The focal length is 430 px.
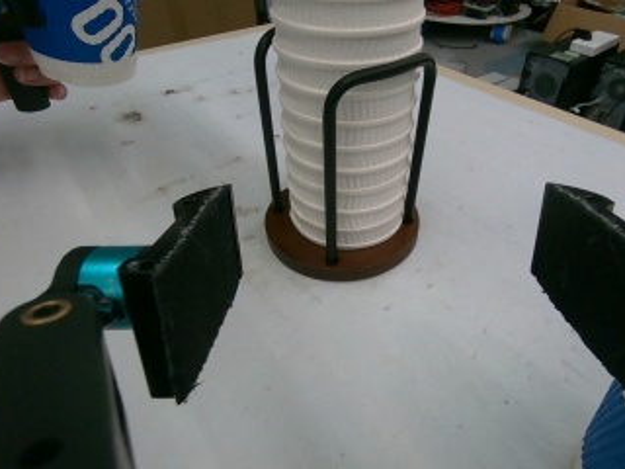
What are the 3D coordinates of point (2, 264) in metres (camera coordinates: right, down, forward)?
(-0.198, 0.020, 0.293)

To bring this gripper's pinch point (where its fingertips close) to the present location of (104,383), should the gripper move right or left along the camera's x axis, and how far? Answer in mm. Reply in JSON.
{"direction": "left", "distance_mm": 45}

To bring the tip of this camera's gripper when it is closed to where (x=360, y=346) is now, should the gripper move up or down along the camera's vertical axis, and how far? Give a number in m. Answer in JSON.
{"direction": "down", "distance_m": 0.054}

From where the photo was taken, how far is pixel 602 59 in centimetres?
141.6

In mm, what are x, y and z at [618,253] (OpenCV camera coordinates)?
(57, 3, 73)

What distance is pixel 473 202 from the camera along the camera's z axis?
0.320 m

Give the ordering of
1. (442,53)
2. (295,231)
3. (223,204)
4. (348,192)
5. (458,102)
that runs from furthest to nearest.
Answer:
1. (442,53)
2. (458,102)
3. (295,231)
4. (348,192)
5. (223,204)

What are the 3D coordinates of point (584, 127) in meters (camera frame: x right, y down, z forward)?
(0.276, -0.108, 0.403)

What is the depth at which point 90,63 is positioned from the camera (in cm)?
27.0

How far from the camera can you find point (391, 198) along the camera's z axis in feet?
0.837

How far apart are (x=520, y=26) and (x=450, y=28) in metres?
0.498

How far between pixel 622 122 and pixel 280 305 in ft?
5.588

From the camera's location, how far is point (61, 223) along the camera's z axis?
0.322 meters

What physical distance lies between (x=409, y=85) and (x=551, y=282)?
146 millimetres

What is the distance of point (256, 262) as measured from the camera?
11.08 inches

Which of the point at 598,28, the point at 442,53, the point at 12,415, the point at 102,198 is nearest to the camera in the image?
the point at 12,415

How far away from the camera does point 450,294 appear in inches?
9.93

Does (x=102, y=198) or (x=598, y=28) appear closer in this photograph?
(x=102, y=198)

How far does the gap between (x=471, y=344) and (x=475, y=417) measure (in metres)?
0.041

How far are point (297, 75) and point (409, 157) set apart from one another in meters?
0.086

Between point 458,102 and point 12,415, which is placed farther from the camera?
point 458,102

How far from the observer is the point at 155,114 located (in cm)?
45.4

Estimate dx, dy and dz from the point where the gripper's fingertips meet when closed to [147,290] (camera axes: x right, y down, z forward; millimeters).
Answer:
(-46, 3, -41)

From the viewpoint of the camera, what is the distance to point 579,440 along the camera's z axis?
18.3 centimetres

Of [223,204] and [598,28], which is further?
[598,28]

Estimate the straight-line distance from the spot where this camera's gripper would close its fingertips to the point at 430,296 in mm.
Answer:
154

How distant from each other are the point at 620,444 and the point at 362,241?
0.164 metres
